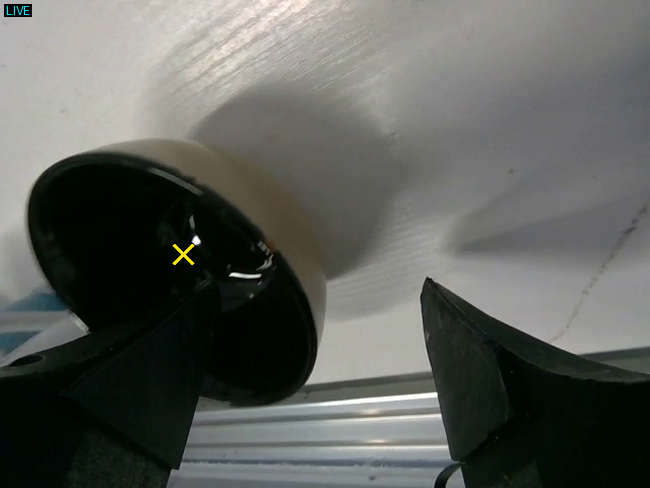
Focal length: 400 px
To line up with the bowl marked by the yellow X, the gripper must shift left.
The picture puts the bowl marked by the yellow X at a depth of 7 in.
